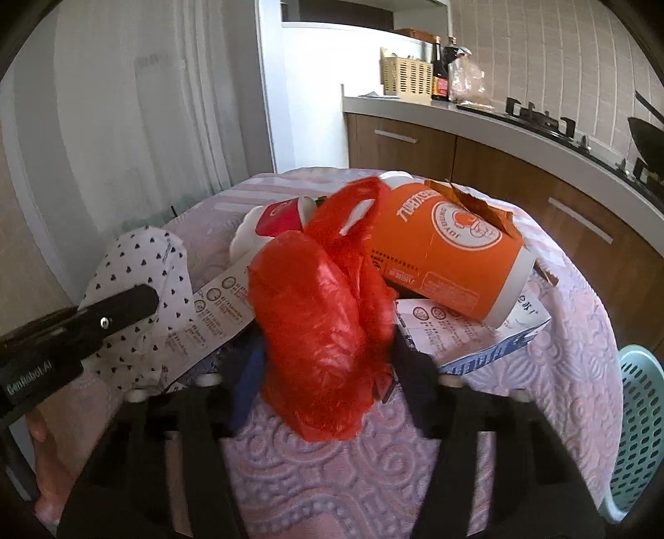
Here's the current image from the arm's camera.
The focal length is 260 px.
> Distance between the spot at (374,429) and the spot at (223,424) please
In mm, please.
99
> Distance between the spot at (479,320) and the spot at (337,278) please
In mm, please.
93
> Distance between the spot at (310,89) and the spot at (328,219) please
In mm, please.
695
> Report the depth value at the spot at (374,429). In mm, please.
128
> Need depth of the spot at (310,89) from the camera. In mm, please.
591
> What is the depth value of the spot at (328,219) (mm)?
101
